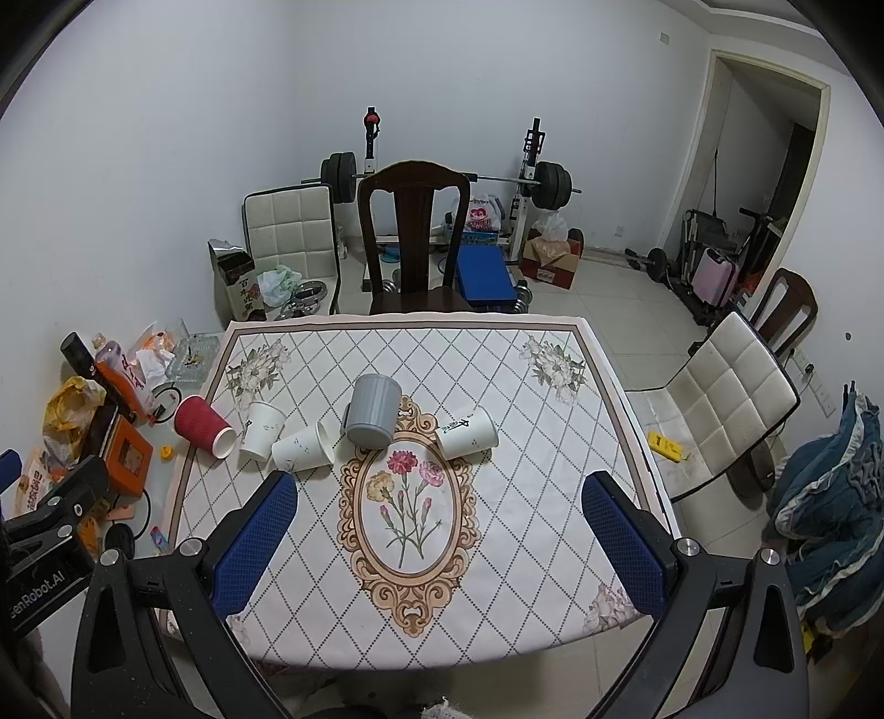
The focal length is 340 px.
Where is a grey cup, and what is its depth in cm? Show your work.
Pixel: (373, 410)
Opposite edges: (363, 447), (380, 375)
Span in pixels = sqrt((380 - 363)^2 + (447 - 375)^2) = 74 px
Physical span: about 11.9 cm
Distance = focal length * physical span / span in pixels = 340 * 11.9 / 74 = 54.7 cm
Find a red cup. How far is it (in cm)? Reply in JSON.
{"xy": [200, 425], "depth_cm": 46.8}
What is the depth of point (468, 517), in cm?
48.0
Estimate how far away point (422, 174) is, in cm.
107.1
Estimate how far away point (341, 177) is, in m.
1.602
